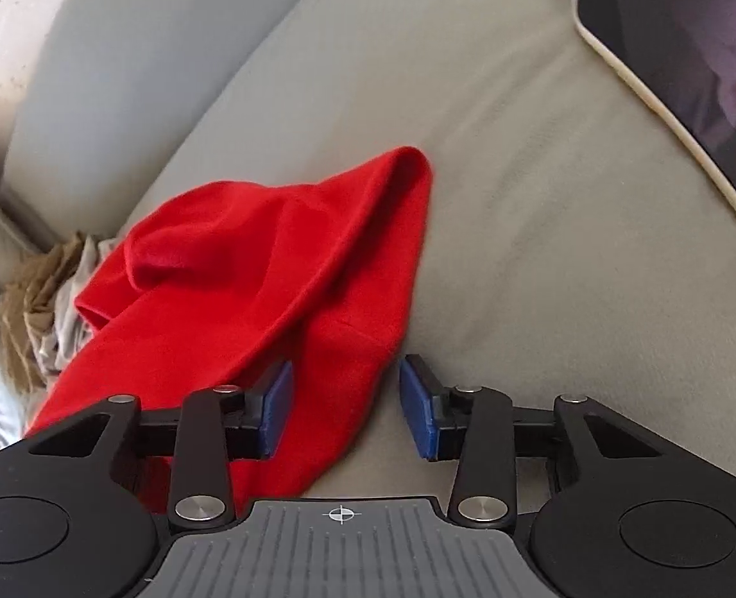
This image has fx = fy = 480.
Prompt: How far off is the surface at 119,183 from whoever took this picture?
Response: 24.3 in

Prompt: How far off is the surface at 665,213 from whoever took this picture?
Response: 4.6 in

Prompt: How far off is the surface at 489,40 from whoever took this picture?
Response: 7.5 in

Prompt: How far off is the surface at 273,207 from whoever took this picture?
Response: 7.9 in

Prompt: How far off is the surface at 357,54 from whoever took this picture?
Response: 10.5 in

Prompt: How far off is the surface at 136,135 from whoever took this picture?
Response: 21.8 in

